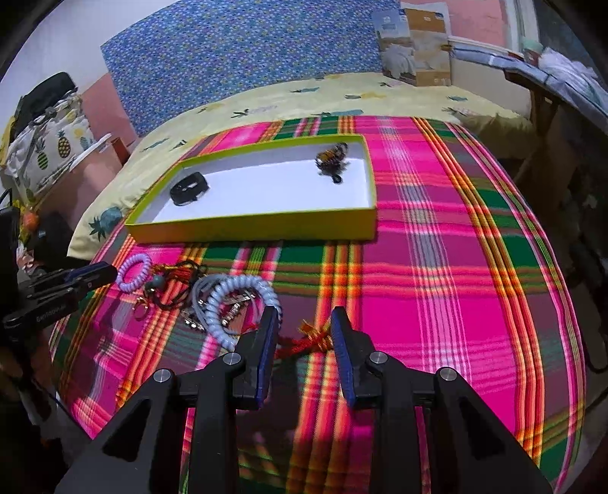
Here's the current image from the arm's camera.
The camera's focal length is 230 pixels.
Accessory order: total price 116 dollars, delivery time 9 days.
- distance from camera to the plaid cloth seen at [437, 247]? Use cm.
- ~17.1 centimeters
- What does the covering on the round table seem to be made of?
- Woven fabric
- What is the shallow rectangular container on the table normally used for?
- It is normally used for holding or storing small items.
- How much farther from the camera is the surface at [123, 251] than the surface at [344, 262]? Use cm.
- ~6.6 centimeters
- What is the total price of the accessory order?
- The total price of the accessory order is 116 dollars.
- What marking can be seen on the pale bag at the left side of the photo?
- The bag is printed with pineapples.
